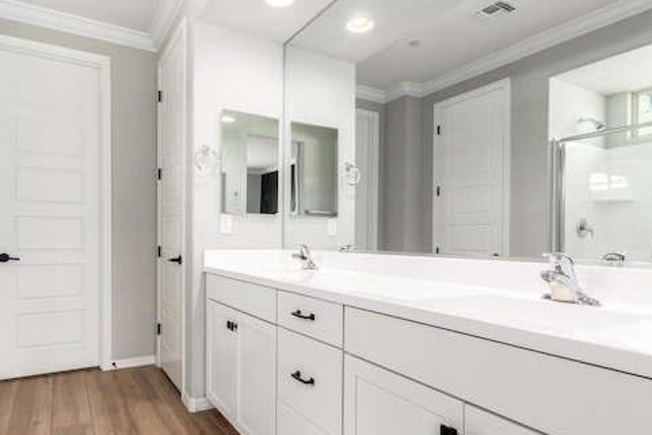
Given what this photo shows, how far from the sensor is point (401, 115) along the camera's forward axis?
189cm

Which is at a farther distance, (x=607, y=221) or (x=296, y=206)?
(x=296, y=206)

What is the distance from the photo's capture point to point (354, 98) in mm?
2154

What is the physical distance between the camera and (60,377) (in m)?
2.73

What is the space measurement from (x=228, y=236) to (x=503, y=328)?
1.88 meters

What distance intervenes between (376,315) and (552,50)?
1.00 meters

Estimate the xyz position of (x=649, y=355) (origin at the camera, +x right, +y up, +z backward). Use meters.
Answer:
(0.45, -0.20, -0.61)

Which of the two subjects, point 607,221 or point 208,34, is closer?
point 607,221

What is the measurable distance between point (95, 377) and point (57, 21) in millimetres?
2544

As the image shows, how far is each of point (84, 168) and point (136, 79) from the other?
31.5 inches

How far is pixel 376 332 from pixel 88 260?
263 cm

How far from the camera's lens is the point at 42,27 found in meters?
2.84

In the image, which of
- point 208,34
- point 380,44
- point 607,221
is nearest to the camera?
point 607,221

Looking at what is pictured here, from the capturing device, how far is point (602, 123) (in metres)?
1.23

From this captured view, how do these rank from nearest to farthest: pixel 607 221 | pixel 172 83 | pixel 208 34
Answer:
pixel 607 221 → pixel 208 34 → pixel 172 83

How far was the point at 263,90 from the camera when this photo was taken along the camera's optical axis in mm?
2584

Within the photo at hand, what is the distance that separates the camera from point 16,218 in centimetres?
269

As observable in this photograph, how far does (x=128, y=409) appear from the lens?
2.26 meters

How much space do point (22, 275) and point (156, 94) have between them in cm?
166

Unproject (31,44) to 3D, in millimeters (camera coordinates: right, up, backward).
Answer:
(-2057, 1209, -2787)

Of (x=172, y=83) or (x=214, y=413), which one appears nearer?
(x=214, y=413)

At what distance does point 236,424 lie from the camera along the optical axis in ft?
6.15

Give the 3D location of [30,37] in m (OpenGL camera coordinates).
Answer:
(-2.07, 1.26, -2.79)
